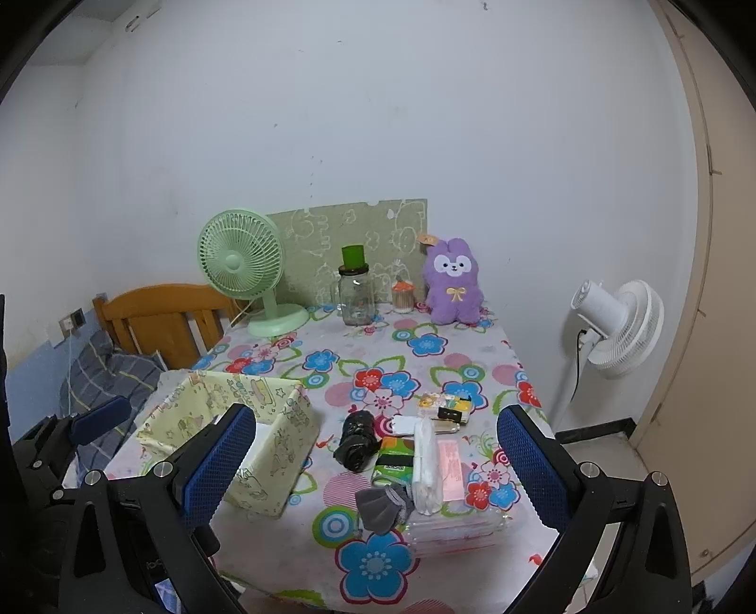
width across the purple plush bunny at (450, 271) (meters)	0.123
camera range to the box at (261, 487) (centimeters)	24.5
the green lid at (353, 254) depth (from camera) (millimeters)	651
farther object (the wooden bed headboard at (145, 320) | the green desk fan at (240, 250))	wooden bed headboard
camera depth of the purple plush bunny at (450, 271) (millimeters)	666
